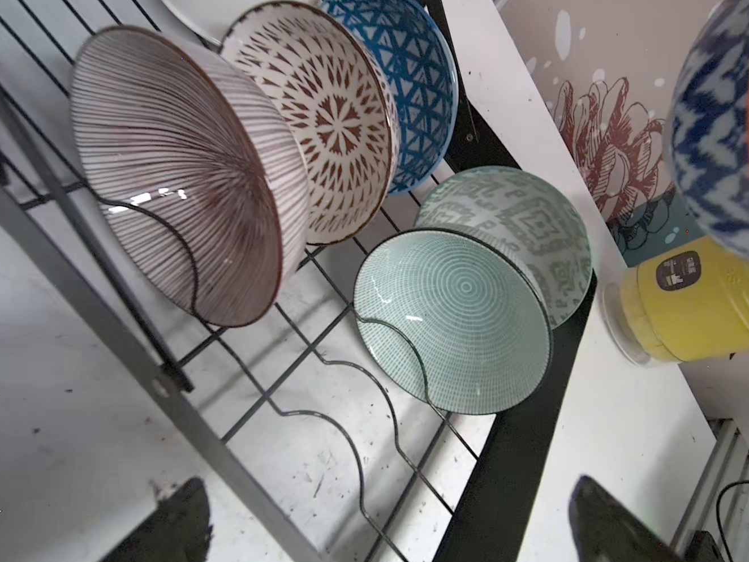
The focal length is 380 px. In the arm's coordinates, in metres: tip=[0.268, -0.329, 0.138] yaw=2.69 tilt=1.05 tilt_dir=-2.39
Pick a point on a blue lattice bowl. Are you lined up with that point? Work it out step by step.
Blue lattice bowl: at (410, 85)
Where the gripper would land if lowered straight down: (245, 494)
Error right in the picture ≈ 0.043 m
Error up in the picture ≈ 0.212 m
Picture right, in the arm's axes = (cos(yaw), sin(yaw)) = (cos(2.69), sin(2.69)) = (-0.900, 0.436)
Picture up, in the arm's axes = (-sin(yaw), cos(yaw)) = (-0.436, -0.900)
Move = error right · picture right + error up · picture up = 0.043 · (-0.900, 0.436) + 0.212 · (-0.436, -0.900) = (-0.131, -0.172) m
Goal = tip + move = (0.268, -0.329) + (-0.131, -0.172) = (0.137, -0.501) m
Distance to move = √((-0.131)² + (-0.172)²) = 0.216 m
Lined up (within 0.02 m)? 0.216 ≥ 0.02, so no
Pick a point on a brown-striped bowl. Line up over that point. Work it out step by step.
Brown-striped bowl: at (176, 181)
Where the gripper would land if lowered straight down: (245, 494)
Error right in the picture ≈ -0.066 m
Error up in the picture ≈ 0.130 m
Picture right, in the arm's axes = (cos(yaw), sin(yaw)) = (cos(2.69), sin(2.69)) = (-0.900, 0.436)
Picture up, in the arm's axes = (-sin(yaw), cos(yaw)) = (-0.436, -0.900)
Move = error right · picture right + error up · picture up = -0.066 · (-0.900, 0.436) + 0.130 · (-0.436, -0.900) = (0.003, -0.146) m
Goal = tip + move = (0.268, -0.329) + (0.003, -0.146) = (0.271, -0.475) m
Distance to move = √(0.003² + (-0.146)²) = 0.146 m
Lined up before moving (within 0.02 m)? 0.146 ≥ 0.02, so no
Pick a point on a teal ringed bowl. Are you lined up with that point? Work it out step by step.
Teal ringed bowl: at (459, 322)
Where the gripper would land if lowered straight down: (245, 494)
Error right in the picture ≈ 0.095 m
Error up in the picture ≈ 0.085 m
Picture right, in the arm's axes = (cos(yaw), sin(yaw)) = (cos(2.69), sin(2.69)) = (-0.900, 0.436)
Picture up, in the arm's axes = (-sin(yaw), cos(yaw)) = (-0.436, -0.900)
Move = error right · picture right + error up · picture up = 0.095 · (-0.900, 0.436) + 0.085 · (-0.436, -0.900) = (-0.123, -0.035) m
Goal = tip + move = (0.268, -0.329) + (-0.123, -0.035) = (0.145, -0.364) m
Distance to move = √((-0.123)² + (-0.035)²) = 0.128 m
Lined up (within 0.02 m)? 0.128 ≥ 0.02, so no
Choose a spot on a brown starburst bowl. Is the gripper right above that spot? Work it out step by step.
Brown starburst bowl: at (323, 121)
Where the gripper would land if lowered straight down: (245, 494)
Error right in the picture ≈ 0.002 m
Error up in the picture ≈ 0.193 m
Picture right, in the arm's axes = (cos(yaw), sin(yaw)) = (cos(2.69), sin(2.69)) = (-0.900, 0.436)
Picture up, in the arm's axes = (-sin(yaw), cos(yaw)) = (-0.436, -0.900)
Move = error right · picture right + error up · picture up = 0.002 · (-0.900, 0.436) + 0.193 · (-0.436, -0.900) = (-0.086, -0.173) m
Goal = tip + move = (0.268, -0.329) + (-0.086, -0.173) = (0.182, -0.502) m
Distance to move = √((-0.086)² + (-0.173)²) = 0.193 m
Lined up (within 0.02 m)? 0.193 ≥ 0.02, so no
